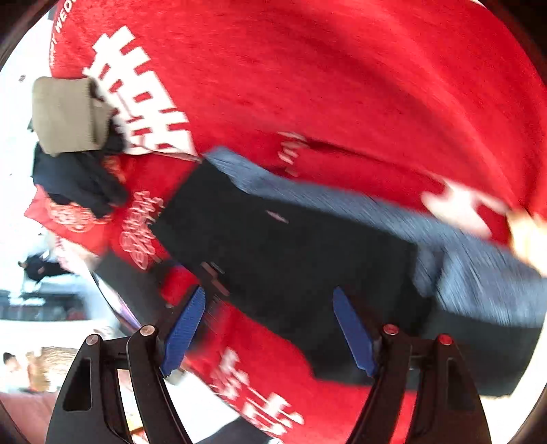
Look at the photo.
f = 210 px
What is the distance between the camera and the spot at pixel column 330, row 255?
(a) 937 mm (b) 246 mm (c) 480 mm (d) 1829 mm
b
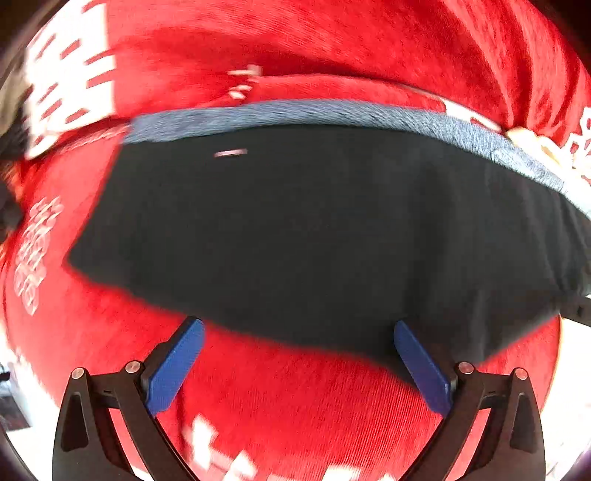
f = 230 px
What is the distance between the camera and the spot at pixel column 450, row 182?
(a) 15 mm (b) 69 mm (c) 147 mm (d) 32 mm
c
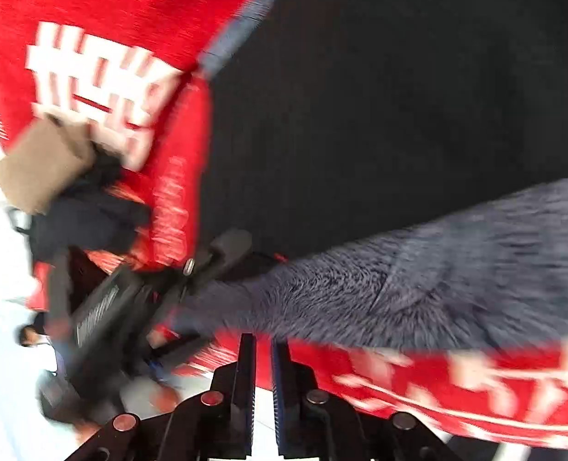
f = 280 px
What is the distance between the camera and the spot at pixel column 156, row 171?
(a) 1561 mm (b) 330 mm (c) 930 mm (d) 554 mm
d
